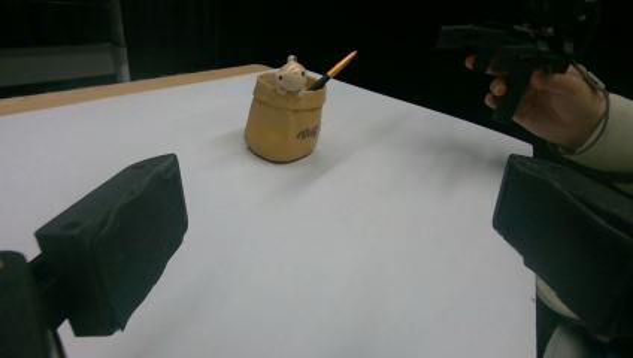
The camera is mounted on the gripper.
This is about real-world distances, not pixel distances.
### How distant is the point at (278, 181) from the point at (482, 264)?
7.7 inches

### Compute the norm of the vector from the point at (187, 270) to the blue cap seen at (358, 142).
not in view

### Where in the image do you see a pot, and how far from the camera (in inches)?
(287, 124), 12.8 inches

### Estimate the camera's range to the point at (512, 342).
8.1 inches

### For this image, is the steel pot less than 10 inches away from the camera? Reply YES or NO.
no steel pot visible

